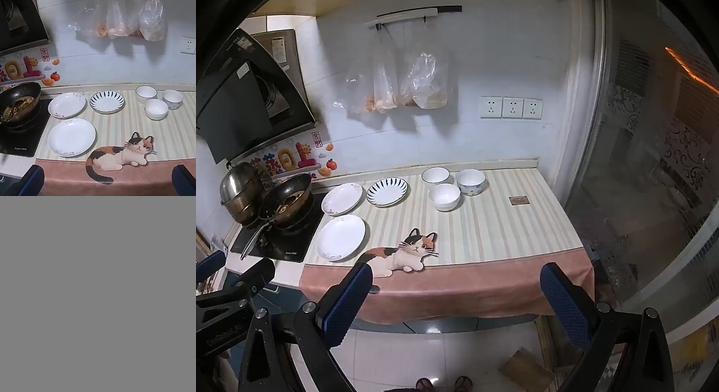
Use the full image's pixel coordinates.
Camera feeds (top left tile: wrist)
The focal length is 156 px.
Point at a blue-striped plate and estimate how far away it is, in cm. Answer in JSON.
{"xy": [107, 101], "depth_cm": 85.3}
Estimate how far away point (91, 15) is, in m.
0.563
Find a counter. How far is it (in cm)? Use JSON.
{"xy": [195, 131], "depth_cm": 66.4}
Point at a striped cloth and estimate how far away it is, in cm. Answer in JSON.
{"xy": [182, 141], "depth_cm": 63.0}
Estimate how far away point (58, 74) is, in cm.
87.5
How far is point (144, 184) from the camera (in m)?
0.519
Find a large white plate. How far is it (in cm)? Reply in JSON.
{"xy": [71, 137], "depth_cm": 68.3}
